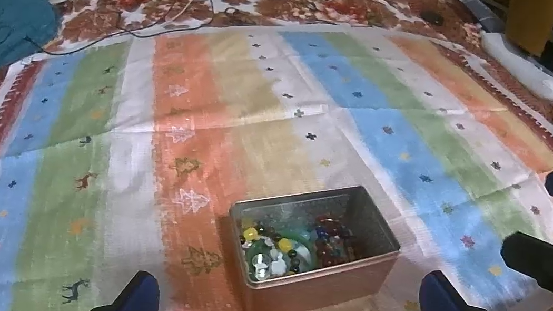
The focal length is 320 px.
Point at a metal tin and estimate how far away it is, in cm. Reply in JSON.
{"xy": [325, 291], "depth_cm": 27.7}
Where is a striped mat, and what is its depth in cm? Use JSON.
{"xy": [72, 165], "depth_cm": 38.4}
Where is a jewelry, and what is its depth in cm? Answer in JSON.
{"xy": [296, 249], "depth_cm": 33.1}
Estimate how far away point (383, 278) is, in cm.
29.9
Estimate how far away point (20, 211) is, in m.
0.32
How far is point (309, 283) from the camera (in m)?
0.26
